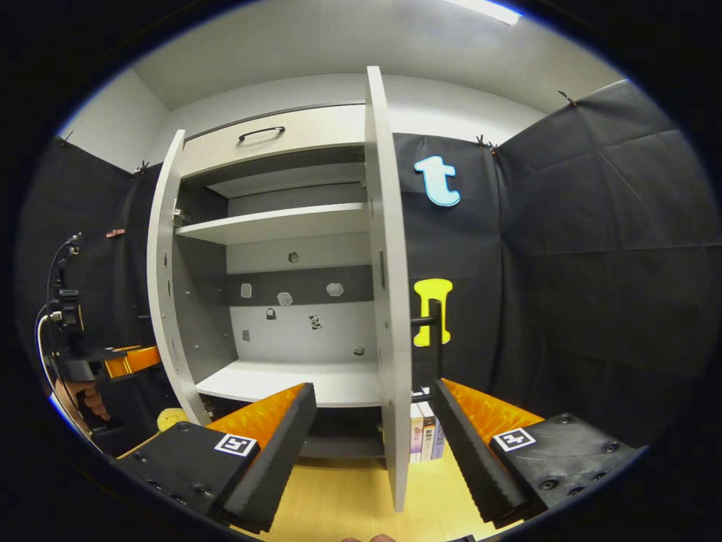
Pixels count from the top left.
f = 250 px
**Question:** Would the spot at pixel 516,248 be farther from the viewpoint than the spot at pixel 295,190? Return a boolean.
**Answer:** True

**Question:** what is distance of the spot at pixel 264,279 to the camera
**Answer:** 677 millimetres.

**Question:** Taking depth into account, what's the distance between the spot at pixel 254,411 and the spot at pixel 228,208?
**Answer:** 730 millimetres.

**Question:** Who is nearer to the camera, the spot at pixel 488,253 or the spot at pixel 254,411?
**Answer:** The spot at pixel 254,411.

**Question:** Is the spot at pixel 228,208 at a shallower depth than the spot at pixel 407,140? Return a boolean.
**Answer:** True

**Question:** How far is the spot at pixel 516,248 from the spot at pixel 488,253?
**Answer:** 124 millimetres.

